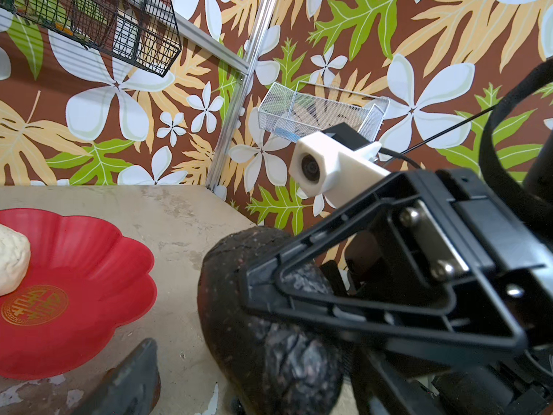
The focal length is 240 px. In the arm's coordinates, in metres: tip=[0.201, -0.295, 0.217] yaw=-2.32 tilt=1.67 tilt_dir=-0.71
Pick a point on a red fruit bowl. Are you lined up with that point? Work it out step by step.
Red fruit bowl: at (27, 334)
Where the gripper would land if lowered vertically: (252, 356)
Error right in the image: about -0.178 m
Error up in the image: about 0.135 m
Image right, in the arm's axes = (cos(yaw), sin(yaw)) = (cos(-2.32), sin(-2.32)) = (-0.681, -0.732)
Image up, in the arm's axes = (-sin(yaw), cos(yaw)) = (0.732, -0.681)
Move = error right * image right + error up * image up = -0.178 * (-0.681, -0.732) + 0.135 * (0.732, -0.681) = (0.220, 0.038) m
Target = tip + move = (0.201, -0.295) + (0.220, 0.038) = (0.421, -0.257) m
Length of the move = sqrt(0.220^2 + 0.038^2) = 0.223 m
Lined up (within 0.02 m)? 0.223 >= 0.02, so no
